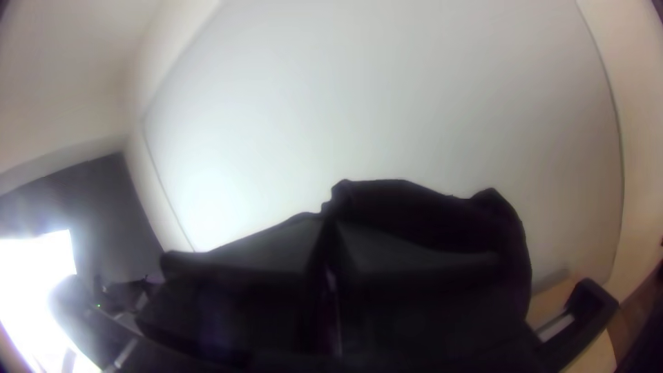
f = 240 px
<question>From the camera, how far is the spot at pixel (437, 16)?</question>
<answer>0.445 m</answer>
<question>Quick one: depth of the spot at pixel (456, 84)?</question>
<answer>0.472 m</answer>
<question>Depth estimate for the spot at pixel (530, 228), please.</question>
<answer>0.468 m</answer>
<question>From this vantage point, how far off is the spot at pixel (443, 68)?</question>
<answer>0.474 m</answer>
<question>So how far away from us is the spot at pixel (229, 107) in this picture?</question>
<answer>0.673 m</answer>
